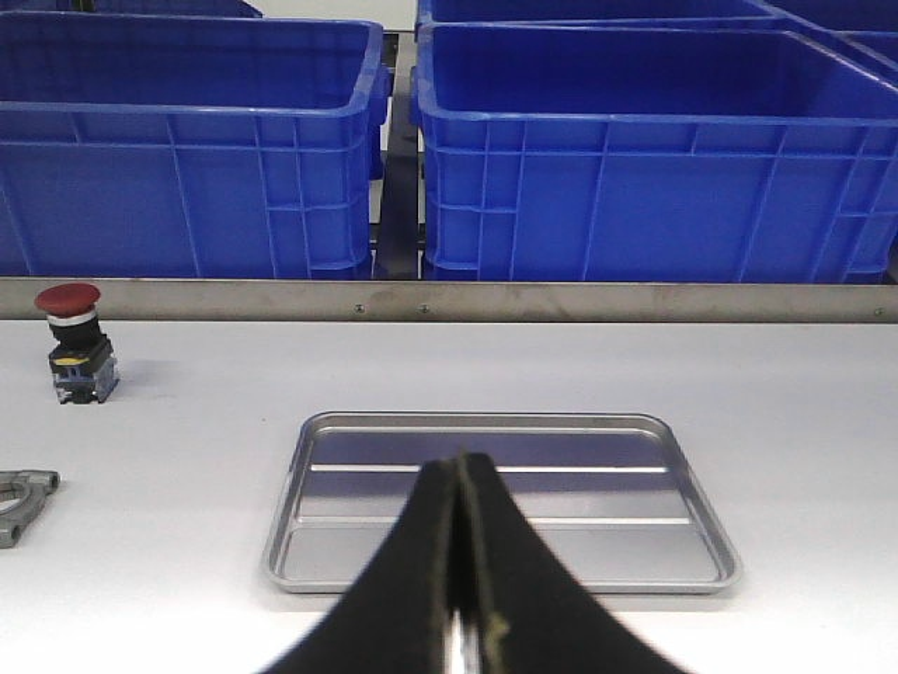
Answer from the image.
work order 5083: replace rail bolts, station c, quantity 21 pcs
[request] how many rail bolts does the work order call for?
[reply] 21 pcs
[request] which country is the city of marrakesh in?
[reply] morocco
[request] Estimate the camera's range to the silver-grey tray at x=501, y=440.
[reply] approximately 17.6 inches
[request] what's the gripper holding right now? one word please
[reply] nothing
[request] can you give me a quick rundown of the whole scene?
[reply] a shallow metal tray sits on a white work surface, with dark gripper fingers poking in from the bottom of the view. there's a red-topped button-like part and a grey metal piece over on the left. behind a metal rail at the back are some big blue plastic bins.
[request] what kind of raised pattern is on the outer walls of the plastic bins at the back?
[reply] a grid of ribs
